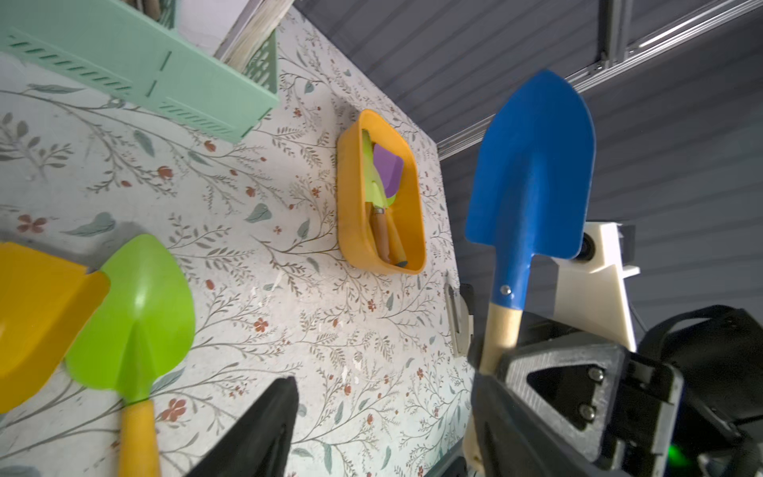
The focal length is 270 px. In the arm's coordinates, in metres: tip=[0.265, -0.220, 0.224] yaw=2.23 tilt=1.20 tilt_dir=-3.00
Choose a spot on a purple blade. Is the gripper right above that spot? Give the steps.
Purple blade: at (388, 169)
Going straight down, the gripper lands at: (171, 388)
Error right in the picture: about 0.225 m
Error up in the picture: about 0.331 m
Picture right, in the arm's axes = (cos(yaw), sin(yaw)) = (cos(2.23), sin(2.23)) = (-0.612, 0.790)
Picture up, in the arm's axes = (-sin(yaw), cos(yaw)) = (-0.790, -0.612)
Move = error right * picture right + error up * picture up = 0.225 * (-0.612, 0.790) + 0.331 * (-0.790, -0.612) = (-0.399, -0.025) m
Goal = tip + move = (0.265, -0.220) + (-0.399, -0.025) = (-0.134, -0.245) m
Distance to move = sqrt((-0.399)^2 + (-0.025)^2) = 0.400 m
Lined up (within 0.02 m)? 0.400 >= 0.02, so no
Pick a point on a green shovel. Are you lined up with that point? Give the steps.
Green shovel: at (135, 313)
Going straight down, the gripper lands at: (171, 388)
Error right in the picture: about -0.038 m
Error up in the picture: about 0.047 m
Picture right, in the arm's axes = (cos(yaw), sin(yaw)) = (cos(2.23), sin(2.23)) = (-0.612, 0.790)
Picture up, in the arm's axes = (-sin(yaw), cos(yaw)) = (-0.790, -0.612)
Move = error right * picture right + error up * picture up = -0.038 * (-0.612, 0.790) + 0.047 * (-0.790, -0.612) = (-0.014, -0.059) m
Goal = tip + move = (0.265, -0.220) + (-0.014, -0.059) = (0.251, -0.279) m
Distance to move = sqrt((-0.014)^2 + (-0.059)^2) = 0.061 m
Lined up (within 0.02 m)? 0.061 >= 0.02, so no
